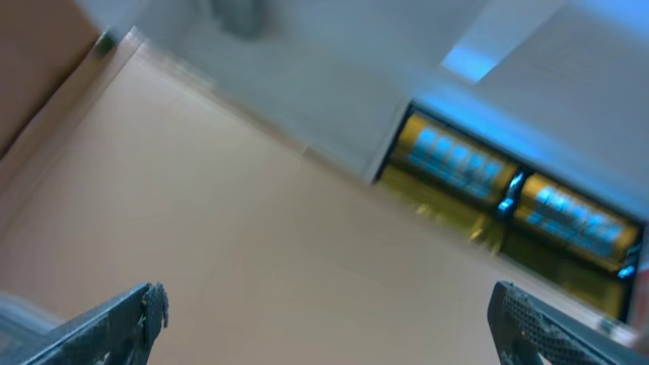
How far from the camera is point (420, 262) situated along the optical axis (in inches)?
33.37

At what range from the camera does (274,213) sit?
2.631 ft

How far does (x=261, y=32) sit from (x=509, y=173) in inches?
94.71

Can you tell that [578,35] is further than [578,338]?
Yes

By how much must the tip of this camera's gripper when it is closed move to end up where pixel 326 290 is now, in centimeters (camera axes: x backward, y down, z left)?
(-70.0, 22.5, -0.4)

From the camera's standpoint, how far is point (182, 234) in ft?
2.481

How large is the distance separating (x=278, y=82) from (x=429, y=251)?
212.9 cm

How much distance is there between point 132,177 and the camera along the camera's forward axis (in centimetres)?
75.5

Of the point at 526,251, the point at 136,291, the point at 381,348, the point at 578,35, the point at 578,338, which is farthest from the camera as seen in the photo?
the point at 526,251

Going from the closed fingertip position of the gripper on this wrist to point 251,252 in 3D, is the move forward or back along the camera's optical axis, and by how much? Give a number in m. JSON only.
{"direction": "forward", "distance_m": 0.683}

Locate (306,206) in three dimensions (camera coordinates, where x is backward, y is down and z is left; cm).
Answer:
(-81.8, 5.7, 4.5)

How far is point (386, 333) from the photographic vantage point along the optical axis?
2.641 ft

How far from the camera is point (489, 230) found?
2754mm

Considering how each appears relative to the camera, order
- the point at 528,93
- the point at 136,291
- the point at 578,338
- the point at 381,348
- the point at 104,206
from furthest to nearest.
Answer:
the point at 528,93
the point at 381,348
the point at 104,206
the point at 136,291
the point at 578,338

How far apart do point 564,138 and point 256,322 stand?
9.293 feet

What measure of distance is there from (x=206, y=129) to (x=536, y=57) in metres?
2.403

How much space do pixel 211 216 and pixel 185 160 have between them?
0.148 metres

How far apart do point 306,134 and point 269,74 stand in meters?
0.569

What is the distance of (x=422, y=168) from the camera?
273.5cm

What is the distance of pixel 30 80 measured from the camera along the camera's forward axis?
61.7 centimetres

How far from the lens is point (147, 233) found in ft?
2.440

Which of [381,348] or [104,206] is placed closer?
[104,206]

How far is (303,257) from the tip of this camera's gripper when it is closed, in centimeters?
72.0

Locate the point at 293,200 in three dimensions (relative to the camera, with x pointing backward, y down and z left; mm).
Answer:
(-815, 42, 77)

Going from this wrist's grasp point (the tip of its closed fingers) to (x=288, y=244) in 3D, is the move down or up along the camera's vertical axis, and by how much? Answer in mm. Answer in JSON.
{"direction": "down", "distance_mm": 115}

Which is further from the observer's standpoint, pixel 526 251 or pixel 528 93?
pixel 526 251

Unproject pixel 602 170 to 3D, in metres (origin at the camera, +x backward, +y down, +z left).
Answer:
(-2.661, -0.102, -2.276)
